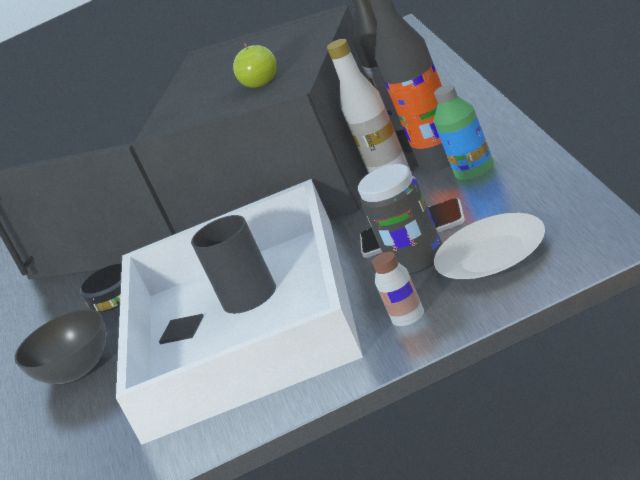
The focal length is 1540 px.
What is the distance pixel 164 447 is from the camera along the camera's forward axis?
1.91 meters

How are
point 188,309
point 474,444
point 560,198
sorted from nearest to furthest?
point 560,198
point 188,309
point 474,444

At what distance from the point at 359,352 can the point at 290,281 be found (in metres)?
0.27

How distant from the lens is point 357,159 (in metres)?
2.31

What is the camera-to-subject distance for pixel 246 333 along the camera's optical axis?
207.0 centimetres

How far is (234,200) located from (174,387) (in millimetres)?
458

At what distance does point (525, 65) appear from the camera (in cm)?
421.5

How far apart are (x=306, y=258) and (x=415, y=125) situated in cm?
25.6

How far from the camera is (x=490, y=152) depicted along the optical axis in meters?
2.22

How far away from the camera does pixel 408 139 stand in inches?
89.82

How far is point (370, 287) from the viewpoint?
205.3 centimetres

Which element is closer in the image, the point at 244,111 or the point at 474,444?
the point at 244,111

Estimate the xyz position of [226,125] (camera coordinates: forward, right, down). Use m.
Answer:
(2.223, -0.135, -0.165)

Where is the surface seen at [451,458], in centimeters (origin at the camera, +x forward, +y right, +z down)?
(282.4, 24.1, 40.1)

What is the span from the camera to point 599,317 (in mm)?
3032

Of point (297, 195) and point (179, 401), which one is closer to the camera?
point (179, 401)

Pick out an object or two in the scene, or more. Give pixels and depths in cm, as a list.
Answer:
- can (103, 289): 228.4 cm
- jar (400, 216): 199.3 cm

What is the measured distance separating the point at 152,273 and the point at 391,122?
43.2cm
